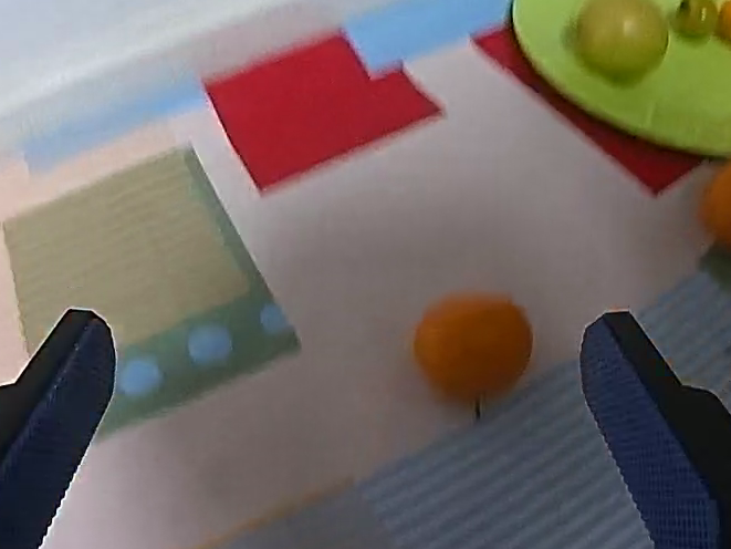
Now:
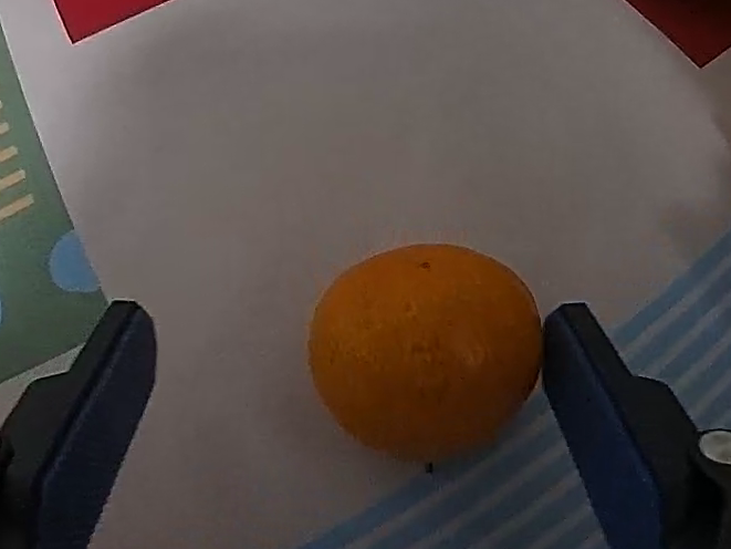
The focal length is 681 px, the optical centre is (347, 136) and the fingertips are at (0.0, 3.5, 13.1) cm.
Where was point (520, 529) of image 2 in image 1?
[532, 448]
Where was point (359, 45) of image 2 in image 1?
[438, 195]
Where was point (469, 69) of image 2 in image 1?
[503, 207]
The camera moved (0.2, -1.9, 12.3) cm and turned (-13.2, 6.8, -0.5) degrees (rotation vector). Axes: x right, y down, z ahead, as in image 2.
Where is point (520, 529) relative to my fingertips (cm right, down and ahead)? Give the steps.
In image 1: (532, 448)
Lens distortion: large, but it has little effect on this depth
Without the rotation = (532, 448) rotated by (13.2, -6.8, 0.5) degrees = (435, 270)
Disparity in y = 270 − 529 = -259 px
Pixels from centre = 270 − 136 = 134 px
Depth = (focal length × move down − pixels from centre × move ahead) / disparity = (681 × (-1.9) − 134 × 12.3) / (-259) = (-1293.9 − 1648.2) / (-259) = -2942.1 / (-259) = 11.4 cm
Right of the camera ≈ 3.4 cm
Down from the camera ≈ 7.7 cm
From the fingertips = (right, down, depth) − fingertips = (3.4, 7.7, 11.4) − (0.0, 3.5, 13.1) = (3.4, 4.2, -1.7) cm
Is that point where the fingertips would close? no
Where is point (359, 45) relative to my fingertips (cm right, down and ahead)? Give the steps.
In image 1: (438, 195)
Lens distortion: small
Without the rotation = (438, 195) rotated by (13.2, -6.8, 0.5) degrees = (357, 38)
Disparity in y = 38 − 45 = -7 px, too small to triangulate
Depth ≈ 18.4 cm
Right of the camera = (x − centre x) × depth / focal length = (359 − 347) × 18.4 / 681 = 0.3 cm
Down from the camera = (y − centre y) × depth / focal length = (45 − 136) × 18.4 / 681 = -2.5 cm
From the fingertips = (right, down, depth) − fingertips = (0.3, -2.5, 18.4) − (0.0, 3.5, 13.1) = (0.3, -6.0, 5.3) cm
Is that point where the fingertips would close? no
